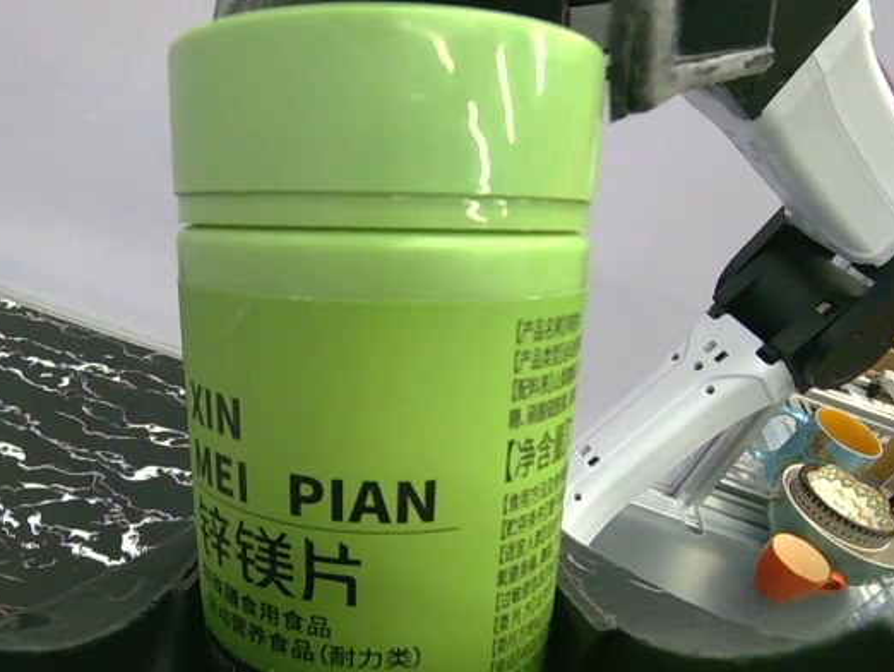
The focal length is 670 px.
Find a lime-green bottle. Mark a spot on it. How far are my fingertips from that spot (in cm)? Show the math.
Where the fingertips would meet: pixel (377, 504), depth ≈ 14.9 cm
Lime-green bottle: pixel (386, 163), depth ≈ 6.0 cm
Ahead = object depth - fingertip depth = 6.0 - 14.9 = -8.9 cm
Right of the fingertips ≈ 0.2 cm
Down from the fingertips ≈ -4.2 cm
Total distance = sqrt(ahead^2 + right^2 + down^2) = sqrt((-8.9)^2 + 0.2^2 + (-4.2)^2) = 9.8 cm
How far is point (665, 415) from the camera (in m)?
0.436
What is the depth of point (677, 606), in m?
0.084
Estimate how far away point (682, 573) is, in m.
0.714
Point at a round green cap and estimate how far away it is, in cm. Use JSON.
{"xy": [358, 102], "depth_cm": 5.9}
